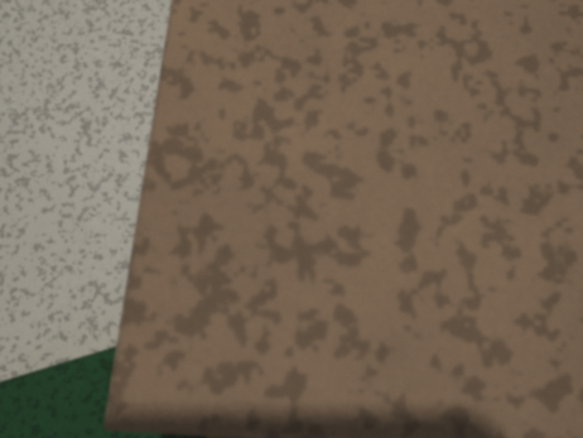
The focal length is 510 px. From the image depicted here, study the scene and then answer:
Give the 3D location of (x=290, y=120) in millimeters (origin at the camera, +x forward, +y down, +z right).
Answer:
(72, -14, 0)

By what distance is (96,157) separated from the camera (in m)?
0.18

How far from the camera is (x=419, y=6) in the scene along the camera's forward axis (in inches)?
3.07

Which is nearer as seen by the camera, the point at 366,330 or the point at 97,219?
the point at 366,330

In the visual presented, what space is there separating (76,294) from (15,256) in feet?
0.08

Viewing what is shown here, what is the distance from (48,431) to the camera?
125mm

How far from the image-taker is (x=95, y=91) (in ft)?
0.61

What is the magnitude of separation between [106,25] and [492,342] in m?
0.19

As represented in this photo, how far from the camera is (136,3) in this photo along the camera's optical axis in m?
0.20

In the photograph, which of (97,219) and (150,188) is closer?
(150,188)

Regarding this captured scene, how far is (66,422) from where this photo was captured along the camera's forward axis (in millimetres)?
126

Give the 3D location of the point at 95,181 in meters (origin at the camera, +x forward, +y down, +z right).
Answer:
(0.176, -0.013, -0.068)

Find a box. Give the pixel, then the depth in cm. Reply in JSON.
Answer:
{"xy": [381, 215], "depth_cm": 6.8}

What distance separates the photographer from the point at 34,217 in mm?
172

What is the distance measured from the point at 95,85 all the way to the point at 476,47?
0.497 feet

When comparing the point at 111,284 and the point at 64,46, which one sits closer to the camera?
the point at 111,284

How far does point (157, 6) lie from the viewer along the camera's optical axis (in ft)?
0.65

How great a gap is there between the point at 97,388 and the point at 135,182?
7.3 cm
